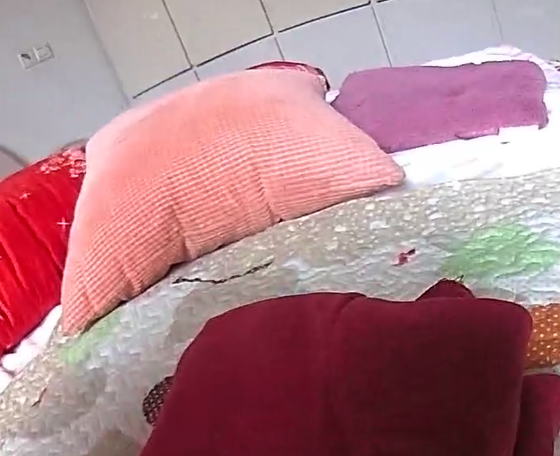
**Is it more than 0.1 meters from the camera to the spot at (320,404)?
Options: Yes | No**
Yes

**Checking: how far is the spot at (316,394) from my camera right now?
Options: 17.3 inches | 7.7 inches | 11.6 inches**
7.7 inches

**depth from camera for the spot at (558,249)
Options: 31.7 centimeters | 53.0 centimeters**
31.7 centimeters

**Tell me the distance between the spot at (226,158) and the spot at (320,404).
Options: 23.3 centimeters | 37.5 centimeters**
37.5 centimeters

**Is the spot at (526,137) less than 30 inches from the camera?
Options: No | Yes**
Yes

